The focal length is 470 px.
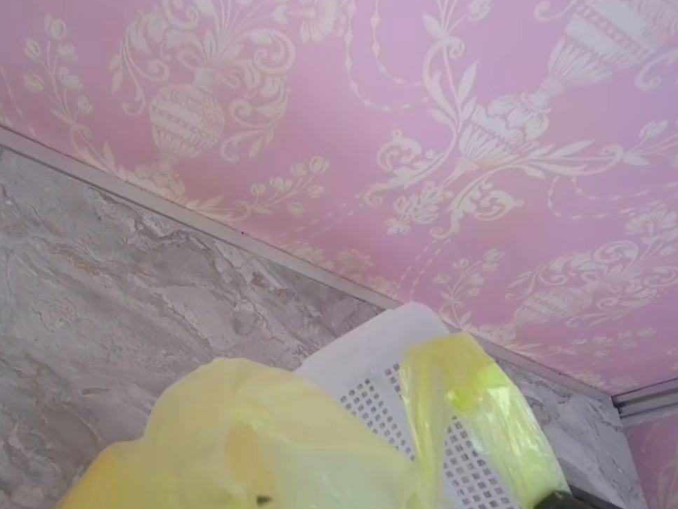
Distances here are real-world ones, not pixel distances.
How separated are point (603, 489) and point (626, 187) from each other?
1.491 feet

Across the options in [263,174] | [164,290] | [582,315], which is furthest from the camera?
[582,315]

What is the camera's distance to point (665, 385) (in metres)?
0.895

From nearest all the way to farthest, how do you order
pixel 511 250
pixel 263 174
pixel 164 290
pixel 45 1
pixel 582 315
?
1. pixel 45 1
2. pixel 164 290
3. pixel 263 174
4. pixel 511 250
5. pixel 582 315

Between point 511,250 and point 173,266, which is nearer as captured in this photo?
point 173,266

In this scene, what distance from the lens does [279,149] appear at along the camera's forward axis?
52.0 centimetres

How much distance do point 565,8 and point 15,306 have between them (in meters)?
0.533

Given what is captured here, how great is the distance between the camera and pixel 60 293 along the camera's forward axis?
43.0cm

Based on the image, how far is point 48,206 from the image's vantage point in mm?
464

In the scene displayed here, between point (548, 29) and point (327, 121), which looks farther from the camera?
point (327, 121)

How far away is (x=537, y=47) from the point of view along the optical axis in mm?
442

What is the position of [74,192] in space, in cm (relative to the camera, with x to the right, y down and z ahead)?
(-29.9, -6.5, 48.8)

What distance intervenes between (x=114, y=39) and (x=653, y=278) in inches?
27.28

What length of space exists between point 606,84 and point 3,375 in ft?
1.918

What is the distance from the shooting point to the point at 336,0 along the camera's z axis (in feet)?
1.324

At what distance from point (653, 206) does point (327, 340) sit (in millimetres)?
382

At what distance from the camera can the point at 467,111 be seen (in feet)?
1.599

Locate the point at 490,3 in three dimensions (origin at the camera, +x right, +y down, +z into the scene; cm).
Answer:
(11.7, -19.0, 41.1)

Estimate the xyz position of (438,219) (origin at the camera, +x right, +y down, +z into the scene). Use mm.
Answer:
(112, -39, 602)

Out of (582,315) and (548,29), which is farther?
(582,315)

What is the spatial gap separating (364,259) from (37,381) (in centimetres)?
42.2

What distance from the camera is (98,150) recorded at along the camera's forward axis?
519mm

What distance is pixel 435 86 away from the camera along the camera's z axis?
0.467 meters
